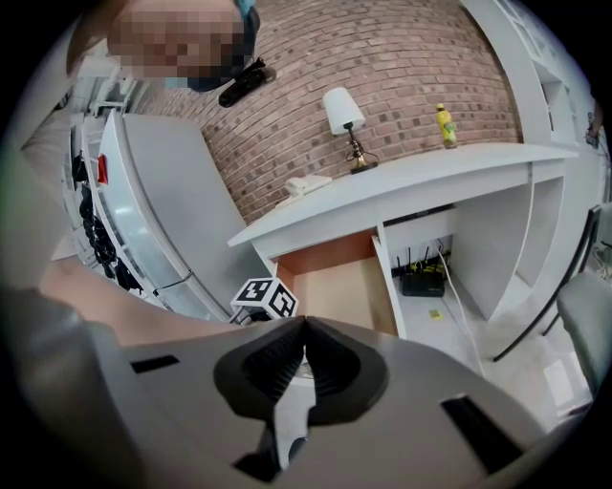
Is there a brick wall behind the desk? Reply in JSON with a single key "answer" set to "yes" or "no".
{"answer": "yes"}
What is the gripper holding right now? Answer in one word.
Nothing
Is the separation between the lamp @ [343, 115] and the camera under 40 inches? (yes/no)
yes
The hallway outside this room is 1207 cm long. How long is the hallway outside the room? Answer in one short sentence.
The hallway is 1207 cm long.
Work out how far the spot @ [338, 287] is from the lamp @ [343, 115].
25.7 inches
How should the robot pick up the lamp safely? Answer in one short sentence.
Grip it by its sturdy stem and keep it upright, without squeezing the shade.
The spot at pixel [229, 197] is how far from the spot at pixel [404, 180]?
36.7 inches
